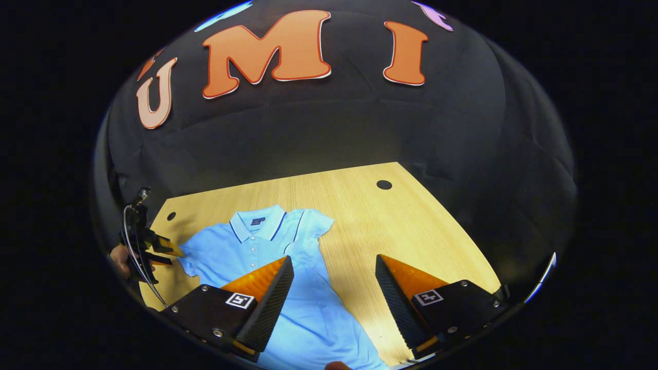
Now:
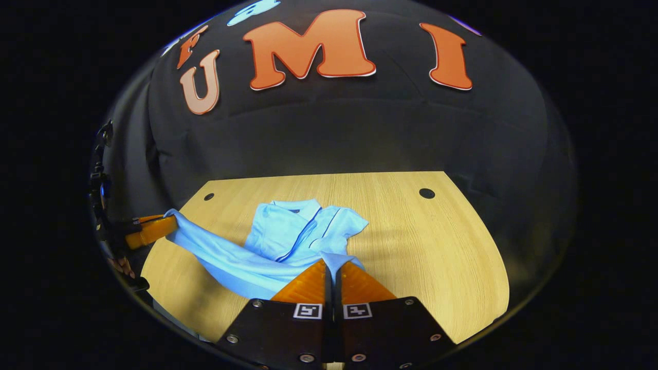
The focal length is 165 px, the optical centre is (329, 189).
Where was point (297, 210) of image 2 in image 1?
[263, 219]
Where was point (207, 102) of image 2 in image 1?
[159, 115]
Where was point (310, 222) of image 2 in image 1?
[278, 229]
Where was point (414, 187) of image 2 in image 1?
[371, 180]
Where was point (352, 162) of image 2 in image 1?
[308, 163]
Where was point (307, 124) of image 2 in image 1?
[260, 129]
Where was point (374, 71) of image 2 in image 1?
[329, 72]
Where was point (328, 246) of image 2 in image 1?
[302, 249]
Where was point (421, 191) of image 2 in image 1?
[379, 183]
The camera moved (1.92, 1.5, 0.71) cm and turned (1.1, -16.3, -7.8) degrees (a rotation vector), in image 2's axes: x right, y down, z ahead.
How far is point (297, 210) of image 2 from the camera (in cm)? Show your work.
In image 1: (263, 219)
Lens distortion: too large to triangulate
Depth by eye ≈ 43.8 cm
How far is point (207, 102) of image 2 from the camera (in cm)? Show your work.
In image 1: (159, 115)
Lens distortion: too large to triangulate
Depth by eye ≈ 37.9 cm
